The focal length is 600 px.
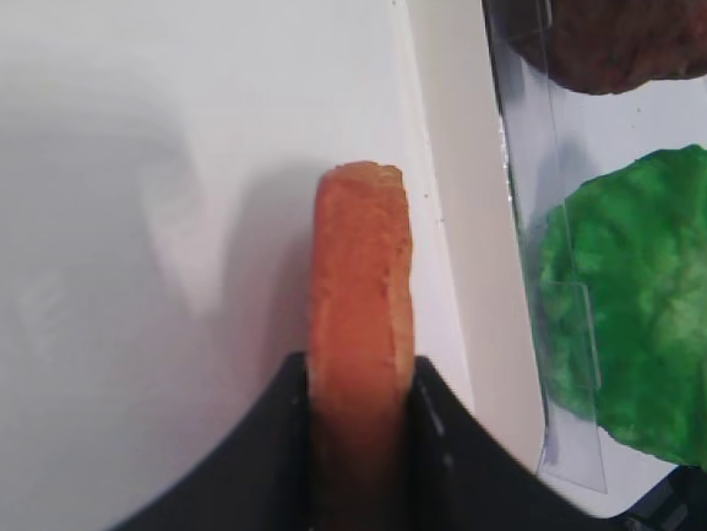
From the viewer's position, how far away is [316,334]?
96 mm

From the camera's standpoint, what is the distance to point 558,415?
0.798 ft

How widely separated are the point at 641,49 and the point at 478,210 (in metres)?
0.068

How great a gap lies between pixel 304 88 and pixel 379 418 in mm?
111

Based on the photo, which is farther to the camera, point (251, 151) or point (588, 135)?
point (588, 135)

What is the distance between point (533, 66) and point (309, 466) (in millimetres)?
165

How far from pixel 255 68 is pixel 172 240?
53mm

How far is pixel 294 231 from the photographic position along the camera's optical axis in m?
0.173

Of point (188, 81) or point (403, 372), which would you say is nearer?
point (403, 372)

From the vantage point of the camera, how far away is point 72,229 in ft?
0.456

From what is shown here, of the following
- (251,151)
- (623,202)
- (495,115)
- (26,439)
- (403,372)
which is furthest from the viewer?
(623,202)

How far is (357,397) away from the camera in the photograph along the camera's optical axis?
0.093 meters

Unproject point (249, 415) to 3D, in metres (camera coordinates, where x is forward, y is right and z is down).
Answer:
(0.093, -0.016, 0.023)

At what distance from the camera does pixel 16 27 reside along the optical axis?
0.130m

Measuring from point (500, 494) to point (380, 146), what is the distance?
137 millimetres

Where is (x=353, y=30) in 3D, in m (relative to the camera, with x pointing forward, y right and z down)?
(0.184, 0.000, -0.073)

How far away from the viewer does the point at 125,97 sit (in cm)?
14.4

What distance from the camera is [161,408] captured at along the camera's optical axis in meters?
0.153

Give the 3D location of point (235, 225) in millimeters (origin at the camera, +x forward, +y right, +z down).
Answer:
(163, -32, -11)

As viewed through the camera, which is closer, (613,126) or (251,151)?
(251,151)

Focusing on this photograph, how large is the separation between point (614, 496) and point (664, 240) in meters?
0.146

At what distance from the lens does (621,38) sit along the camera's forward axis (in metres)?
0.175

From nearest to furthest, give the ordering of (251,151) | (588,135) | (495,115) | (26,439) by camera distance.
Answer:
(26,439) → (251,151) → (495,115) → (588,135)
